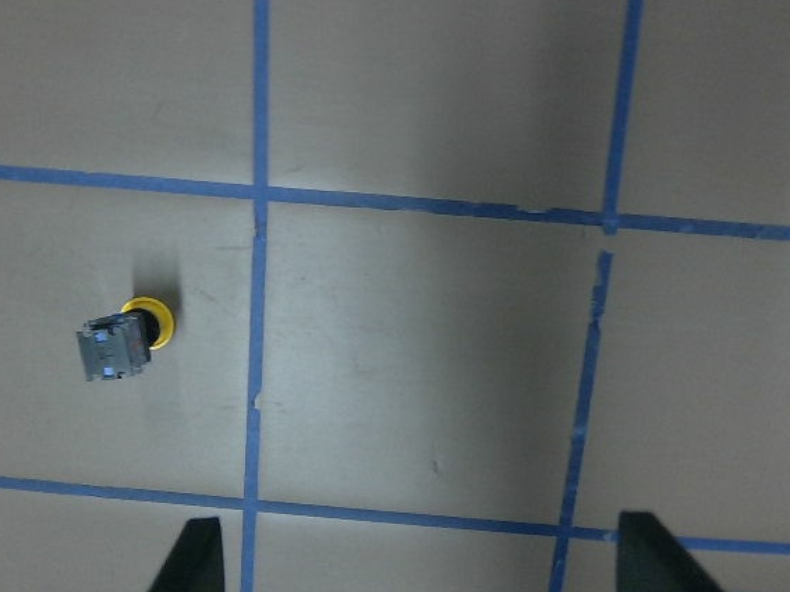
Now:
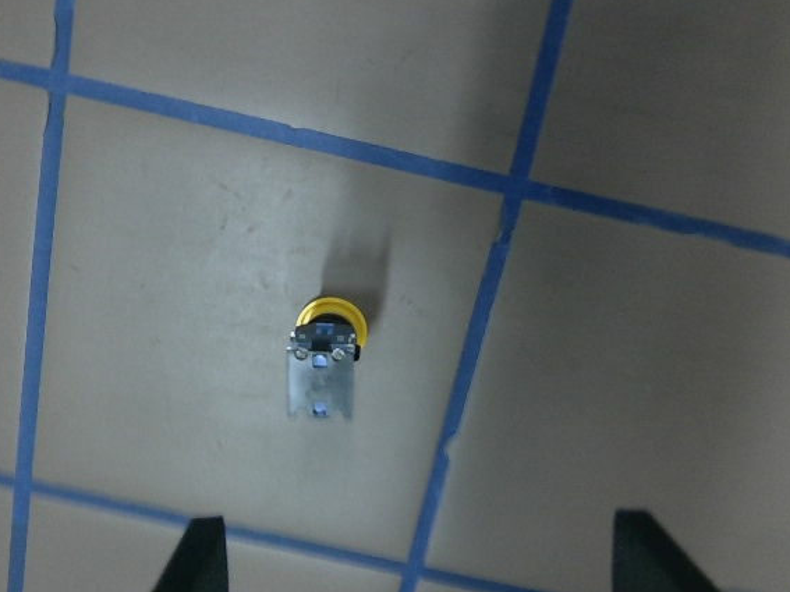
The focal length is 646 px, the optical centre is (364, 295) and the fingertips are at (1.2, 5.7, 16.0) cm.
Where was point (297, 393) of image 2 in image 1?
[90, 363]
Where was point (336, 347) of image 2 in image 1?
[115, 326]
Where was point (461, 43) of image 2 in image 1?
[196, 94]
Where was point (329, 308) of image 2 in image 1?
[139, 305]
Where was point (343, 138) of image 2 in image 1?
[124, 175]
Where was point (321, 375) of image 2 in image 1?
[105, 347]
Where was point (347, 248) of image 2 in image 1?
[146, 258]
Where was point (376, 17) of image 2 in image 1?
[131, 85]
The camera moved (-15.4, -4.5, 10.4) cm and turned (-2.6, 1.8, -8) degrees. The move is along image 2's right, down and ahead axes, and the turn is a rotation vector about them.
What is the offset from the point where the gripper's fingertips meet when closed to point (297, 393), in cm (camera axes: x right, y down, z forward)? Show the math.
Same point in image 1: (90, 363)
Lens distortion: small
Without the rotation = (90, 363) rotated by (2.6, -1.8, 8) degrees = (62, 294)
Disparity in x = 62 - 297 = -235 px
Pixels from centre = 62 - 364 = -302 px
Depth = (focal length * move right - pixels from centre * move ahead) / disparity = (646 * (-15.4) - (-302) * 10.4) / (-235) = (-9948.4 - (-3140.8)) / (-235) = -6807.6 / (-235) = 29.0 cm
Right of the camera = (x - centre x) * depth / focal length = (297 - 364) * 29.0 / 646 = -3.0 cm
Down from the camera = (y - centre y) * depth / focal length = (393 - 295) * 29.0 / 646 = 4.4 cm
From the fingertips = (right, down, depth) - fingertips = (-3.0, 4.4, 29.0) - (1.2, 5.7, 16.0) = (-4.2, -1.3, 13.0) cm
Between the fingers? no
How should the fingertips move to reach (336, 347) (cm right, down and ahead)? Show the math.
Same point in image 1: (115, 326)
Lens distortion: small
Without the rotation = (115, 326) rotated by (2.6, -1.8, 8) degrees = (92, 260)
Disparity in x = 92 - 336 = -244 px
Pixels from centre = 92 - 364 = -272 px
Depth = (focal length * move right - pixels from centre * move ahead) / disparity = (646 * (-15.4) - (-272) * 10.4) / (-244) = (-9948.4 - (-2828.8)) / (-244) = -7119.6 / (-244) = 29.2 cm
Right of the camera = (x - centre x) * depth / focal length = (336 - 364) * 29.2 / 646 = -1.3 cm
Down from the camera = (y - centre y) * depth / focal length = (347 - 295) * 29.2 / 646 = 2.4 cm
From the fingertips = (right, down, depth) - fingertips = (-1.3, 2.4, 29.2) - (1.2, 5.7, 16.0) = (-2.5, -3.3, 13.2) cm
Between the fingers? no
